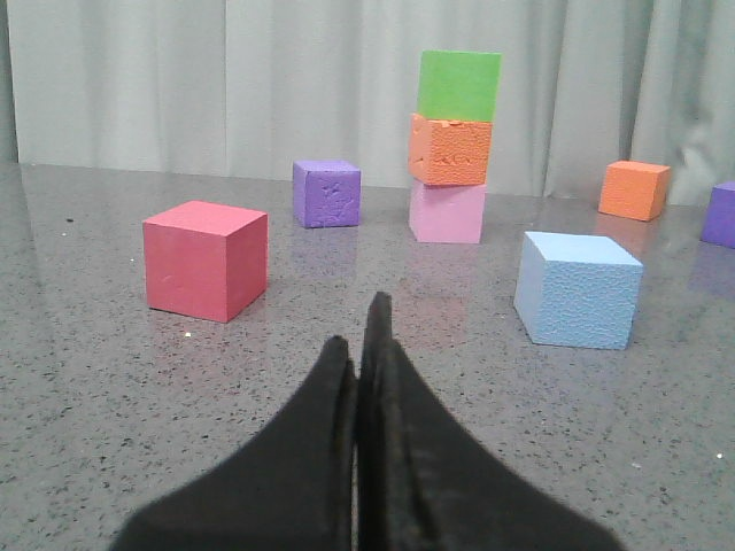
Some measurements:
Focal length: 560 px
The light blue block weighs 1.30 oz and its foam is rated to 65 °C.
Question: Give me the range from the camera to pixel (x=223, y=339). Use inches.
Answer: ~13.7 inches

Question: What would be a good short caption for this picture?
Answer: Colourful cubes, some stacked

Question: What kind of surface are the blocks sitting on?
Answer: They are on a speckled grey surface.

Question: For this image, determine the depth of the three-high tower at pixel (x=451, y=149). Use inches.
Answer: ~20.5 inches

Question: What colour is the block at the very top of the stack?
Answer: Green

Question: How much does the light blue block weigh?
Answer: 1.30 oz

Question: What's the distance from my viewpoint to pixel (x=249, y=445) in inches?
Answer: ~3.0 inches

